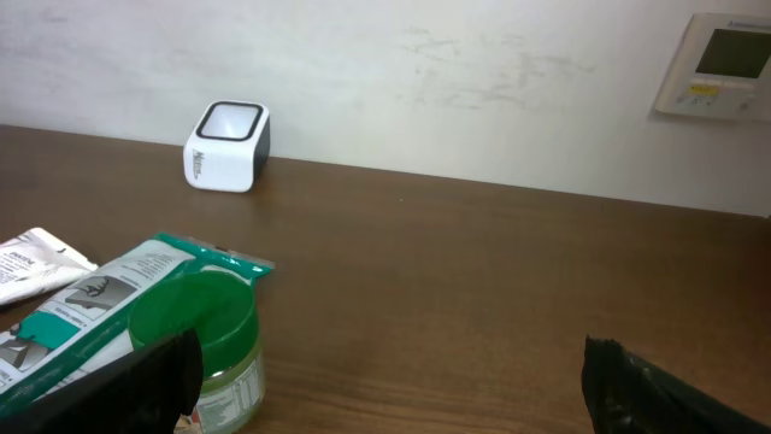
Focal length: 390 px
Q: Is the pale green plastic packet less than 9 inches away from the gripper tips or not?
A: no
